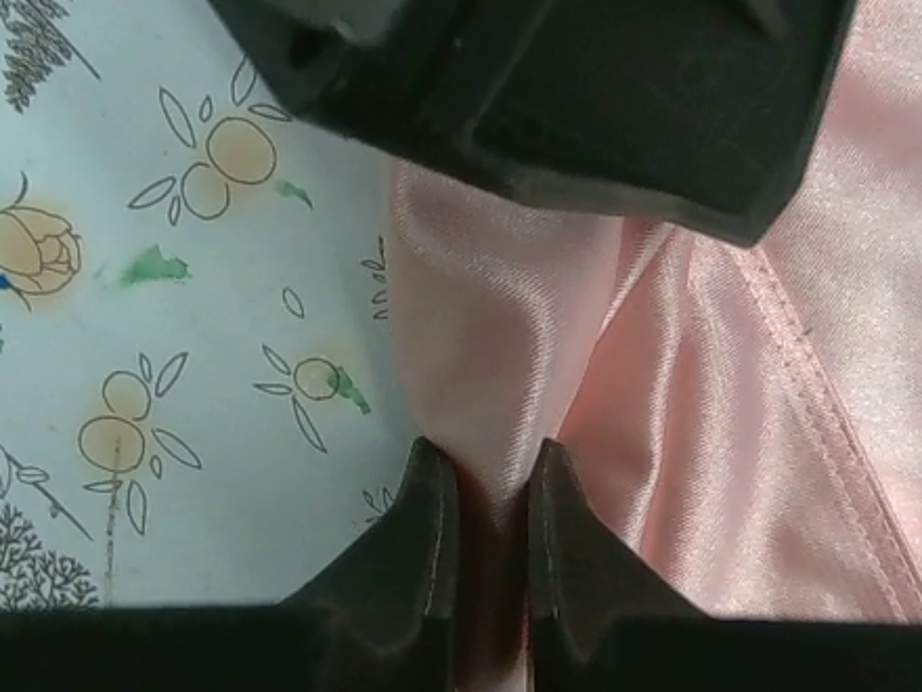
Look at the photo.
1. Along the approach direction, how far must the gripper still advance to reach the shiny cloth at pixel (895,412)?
0.009 meters
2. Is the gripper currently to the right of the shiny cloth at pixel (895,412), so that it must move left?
no
